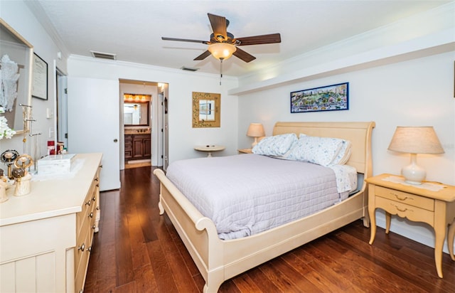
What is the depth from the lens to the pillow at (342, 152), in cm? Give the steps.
Edges: (348, 140), (336, 164)
Real size across the view: about 35.2 cm
Size in pixels = sqrt((348 - 336)^2 + (164 - 140)^2) = 27 px
Focal length: about 210 px
Distance from the camera = focal length * real size / size in pixels = 210 * 35.2 / 27 = 273.8 cm
